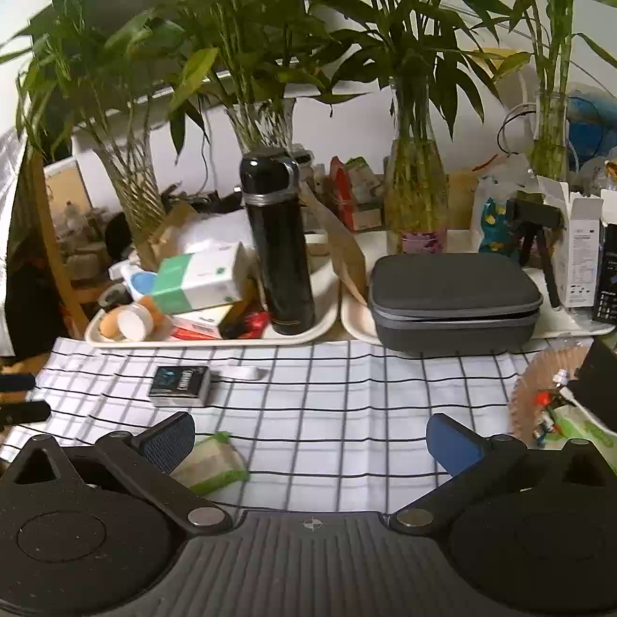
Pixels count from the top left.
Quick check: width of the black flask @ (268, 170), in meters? Best guess: 0.059 meters.
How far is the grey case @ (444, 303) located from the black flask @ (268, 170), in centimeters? It comes to 23.6 centimeters.
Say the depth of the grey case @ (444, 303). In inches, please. Its depth is about 14.5 inches.
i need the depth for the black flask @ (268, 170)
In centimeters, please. The camera is 34.4 centimeters from the black flask @ (268, 170).
